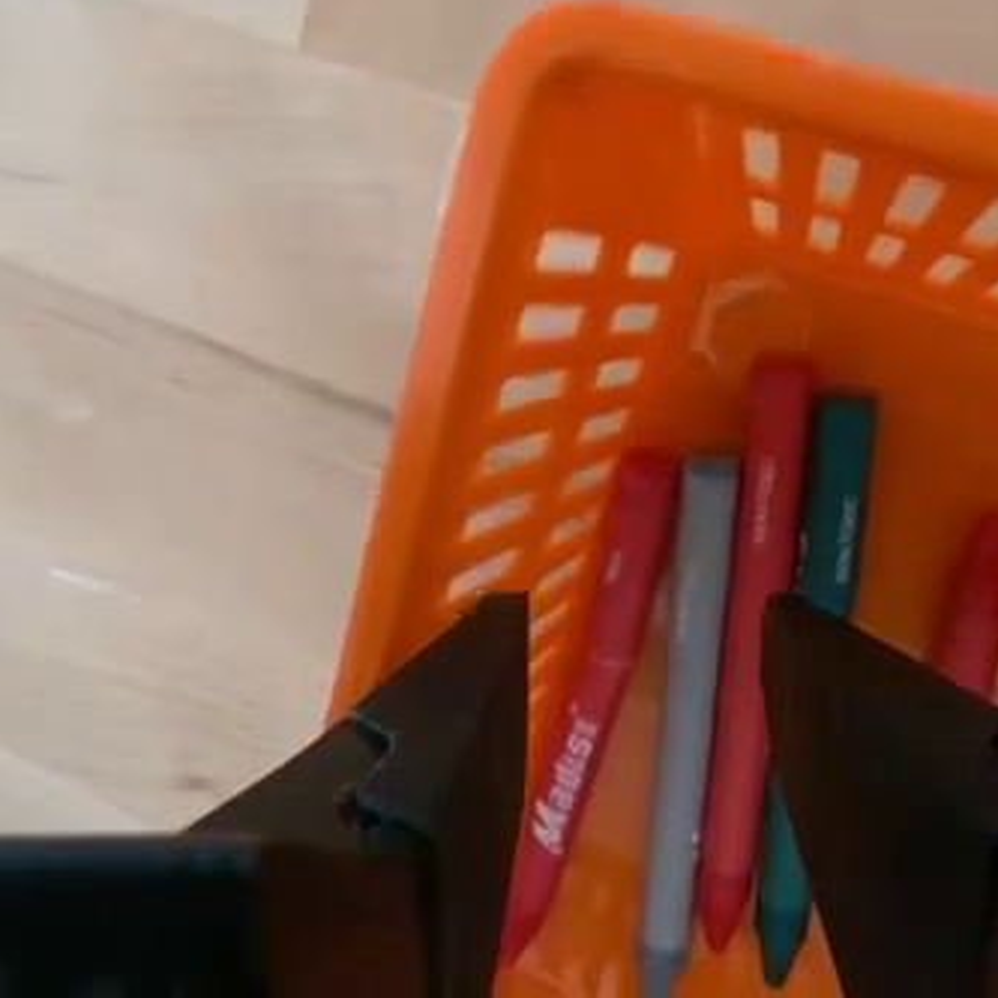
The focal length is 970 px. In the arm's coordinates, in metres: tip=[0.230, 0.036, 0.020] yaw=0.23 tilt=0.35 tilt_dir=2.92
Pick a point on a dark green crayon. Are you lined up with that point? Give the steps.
Dark green crayon: at (849, 412)
Spot straight below the gripper: (703, 564)
Error right in the image ~ 0.018 m
Error up in the image ~ 0.021 m
Image right, in the arm's axes = (cos(yaw), sin(yaw)) = (cos(0.23), sin(0.23)) = (0.974, 0.228)
Image up, in the arm's axes = (-sin(yaw), cos(yaw)) = (-0.228, 0.974)
Move = error right * image right + error up * image up = 0.018 * (0.974, 0.228) + 0.021 * (-0.228, 0.974) = (0.013, 0.025) m
Goal = tip + move = (0.230, 0.036) + (0.013, 0.025) = (0.243, 0.061) m
Distance to move = sqrt(0.013**2 + 0.025**2) = 0.028 m
Lined up (within 0.02 m)? 0.028 >= 0.02, so no
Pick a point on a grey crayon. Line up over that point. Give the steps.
Grey crayon: at (708, 490)
Spot straight below the gripper: (703, 564)
Error right in the image ~ 0.000 m
Error up in the image ~ 0.010 m
Image right, in the arm's axes = (cos(yaw), sin(yaw)) = (cos(0.23), sin(0.23)) = (0.974, 0.228)
Image up, in the arm's axes = (-sin(yaw), cos(yaw)) = (-0.228, 0.974)
Move = error right * image right + error up * image up = 0.000 * (0.974, 0.228) + 0.010 * (-0.228, 0.974) = (-0.002, 0.010) m
Goal = tip + move = (0.230, 0.036) + (-0.002, 0.010) = (0.228, 0.046) m
Distance to move = sqrt((-0.002)**2 + 0.010**2) = 0.010 m
Lined up to begin with (within 0.02 m)? 0.010 < 0.02, so yes
